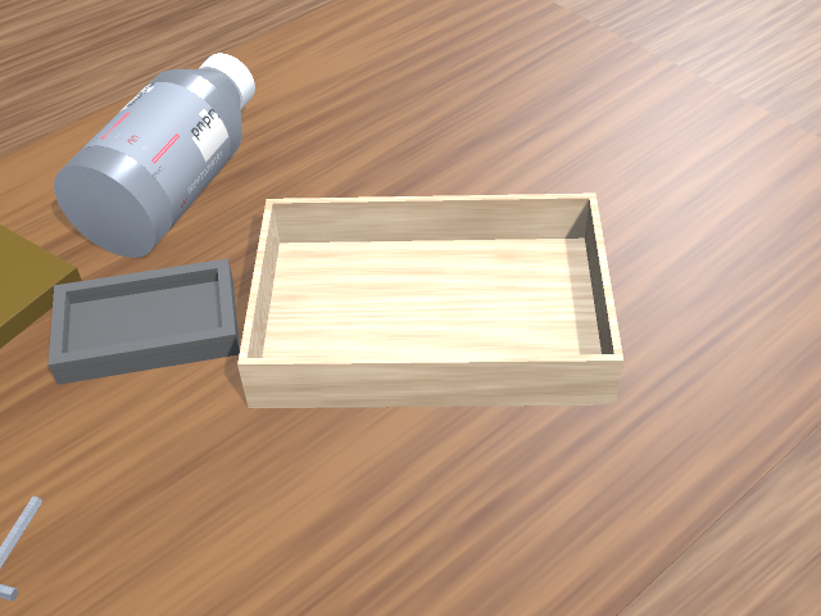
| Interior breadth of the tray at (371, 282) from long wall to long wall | 9 cm |
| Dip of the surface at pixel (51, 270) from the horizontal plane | 0° |
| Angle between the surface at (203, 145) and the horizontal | 69° |
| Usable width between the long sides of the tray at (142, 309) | 4 cm |
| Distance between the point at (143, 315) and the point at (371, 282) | 10 cm |
